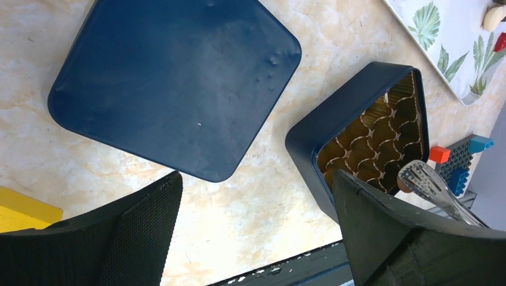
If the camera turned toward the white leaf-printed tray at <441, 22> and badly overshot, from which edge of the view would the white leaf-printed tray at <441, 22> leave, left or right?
left

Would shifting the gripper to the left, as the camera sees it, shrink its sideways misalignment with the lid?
yes

